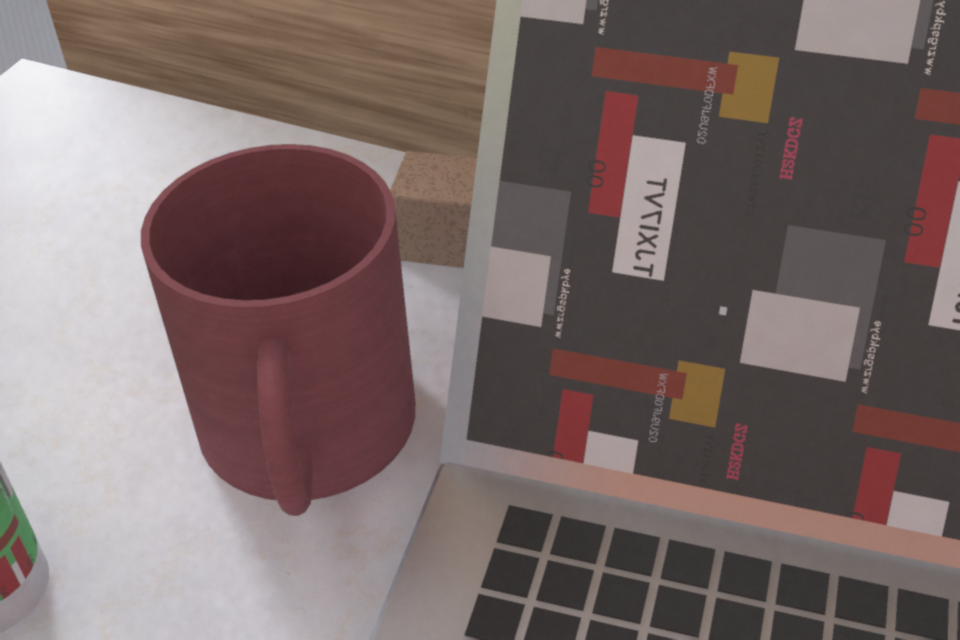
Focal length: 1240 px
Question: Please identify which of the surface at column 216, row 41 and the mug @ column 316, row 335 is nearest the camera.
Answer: the mug @ column 316, row 335

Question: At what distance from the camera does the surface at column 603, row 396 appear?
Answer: 44 cm

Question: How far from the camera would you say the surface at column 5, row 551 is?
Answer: 41 cm

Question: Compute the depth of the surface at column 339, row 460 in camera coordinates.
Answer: 45 cm

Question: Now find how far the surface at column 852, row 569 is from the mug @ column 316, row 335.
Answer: 19 cm

